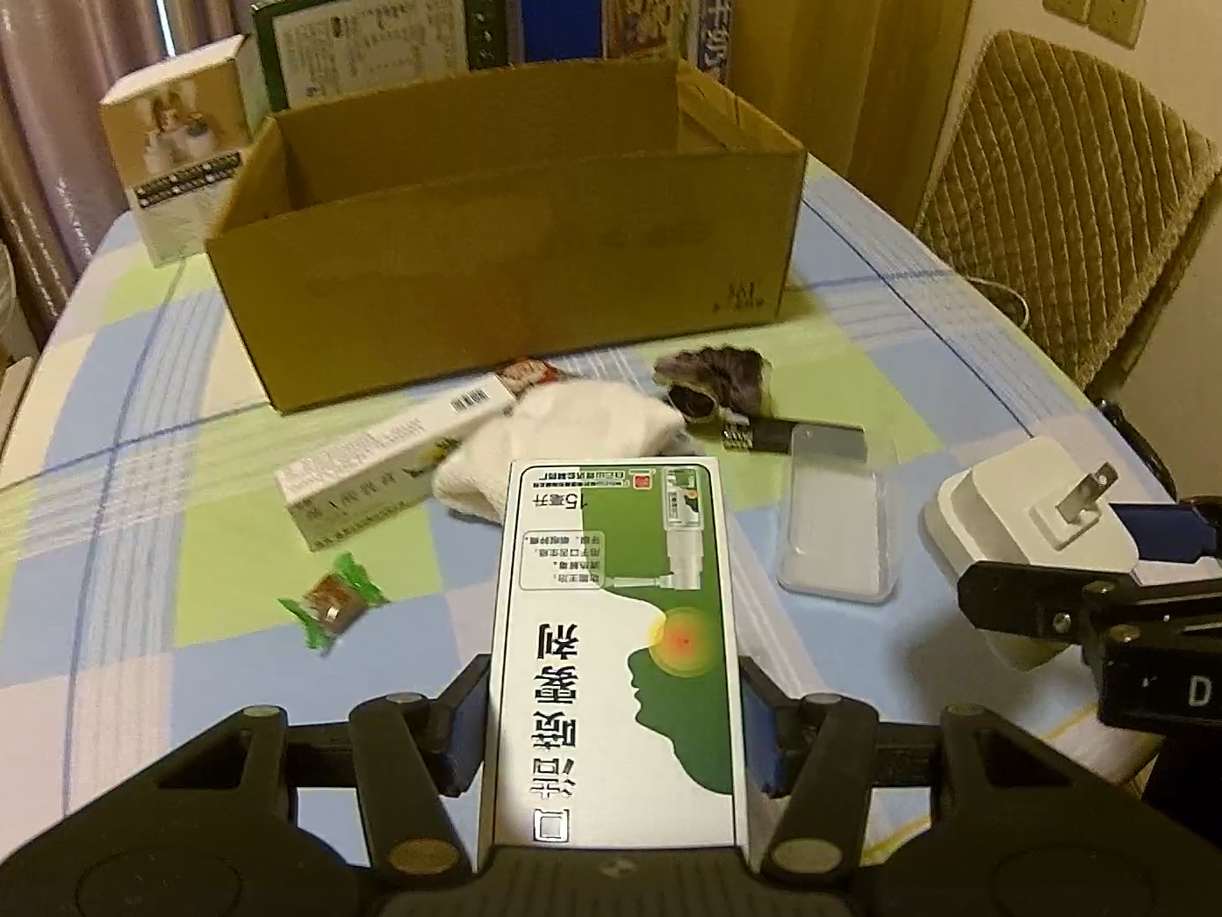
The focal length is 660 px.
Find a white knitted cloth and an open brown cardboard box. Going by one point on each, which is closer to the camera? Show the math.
White knitted cloth: pixel (581, 431), depth ≈ 29.6 cm
Open brown cardboard box: pixel (510, 243), depth ≈ 33.0 cm
Compare the depths: 29.6 < 33.0
Answer: white knitted cloth
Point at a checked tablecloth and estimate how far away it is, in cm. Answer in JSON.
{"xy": [108, 567], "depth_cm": 29.9}
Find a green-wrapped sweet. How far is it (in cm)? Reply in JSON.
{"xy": [334, 598], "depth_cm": 28.0}
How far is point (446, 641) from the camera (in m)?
0.285
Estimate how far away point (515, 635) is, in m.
0.144
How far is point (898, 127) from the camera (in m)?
0.888
